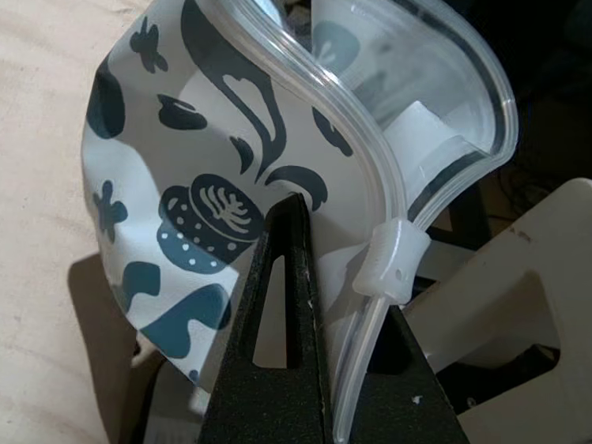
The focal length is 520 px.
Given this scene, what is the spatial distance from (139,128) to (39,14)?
163 millimetres

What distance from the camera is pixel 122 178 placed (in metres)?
0.143

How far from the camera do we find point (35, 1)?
0.255 metres

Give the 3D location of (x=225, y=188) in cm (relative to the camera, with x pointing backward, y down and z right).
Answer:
(-13.4, -0.9, -1.9)

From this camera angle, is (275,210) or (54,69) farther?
(54,69)

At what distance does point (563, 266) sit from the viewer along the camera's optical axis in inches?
11.78

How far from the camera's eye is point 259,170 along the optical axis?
126mm

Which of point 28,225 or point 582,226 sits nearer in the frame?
point 28,225

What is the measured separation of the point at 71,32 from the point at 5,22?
0.030 meters

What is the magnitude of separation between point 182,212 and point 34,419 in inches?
3.26

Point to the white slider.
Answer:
(392, 263)

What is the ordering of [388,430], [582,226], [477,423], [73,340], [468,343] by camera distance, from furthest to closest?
[468,343], [477,423], [582,226], [73,340], [388,430]

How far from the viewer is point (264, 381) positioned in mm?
81

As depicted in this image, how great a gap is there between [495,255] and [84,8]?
29.8 centimetres

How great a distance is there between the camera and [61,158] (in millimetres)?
211

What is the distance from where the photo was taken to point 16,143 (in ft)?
0.672

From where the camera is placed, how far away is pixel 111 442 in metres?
0.171

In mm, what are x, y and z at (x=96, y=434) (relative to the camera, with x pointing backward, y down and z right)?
(-167, 72, -68)
